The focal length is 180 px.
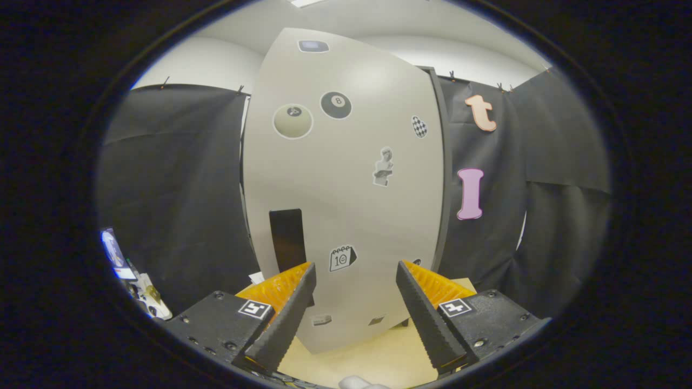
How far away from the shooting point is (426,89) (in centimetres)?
27.5

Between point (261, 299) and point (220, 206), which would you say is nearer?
point (261, 299)

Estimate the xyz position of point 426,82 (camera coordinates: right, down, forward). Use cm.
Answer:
(16.5, -30.1, 27.6)

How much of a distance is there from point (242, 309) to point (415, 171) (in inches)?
11.57

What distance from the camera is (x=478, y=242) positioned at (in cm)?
79.3

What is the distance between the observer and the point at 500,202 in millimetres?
726

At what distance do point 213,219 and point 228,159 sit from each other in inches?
17.63

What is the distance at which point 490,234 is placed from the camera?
766mm

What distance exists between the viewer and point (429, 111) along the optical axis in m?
0.282

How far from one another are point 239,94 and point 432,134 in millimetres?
1376

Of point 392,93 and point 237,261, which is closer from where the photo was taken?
point 392,93

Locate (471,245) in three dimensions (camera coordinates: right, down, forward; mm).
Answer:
(679, 286, 808)

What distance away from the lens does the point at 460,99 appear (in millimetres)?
711

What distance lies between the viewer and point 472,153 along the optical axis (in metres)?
0.745

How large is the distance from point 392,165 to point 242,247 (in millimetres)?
1141

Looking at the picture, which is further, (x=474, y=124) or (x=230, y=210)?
(x=230, y=210)

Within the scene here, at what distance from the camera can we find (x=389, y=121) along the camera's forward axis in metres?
0.230

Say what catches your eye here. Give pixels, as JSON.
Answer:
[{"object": "tall pale-grey shoe cabinet door", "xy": [346, 205]}]
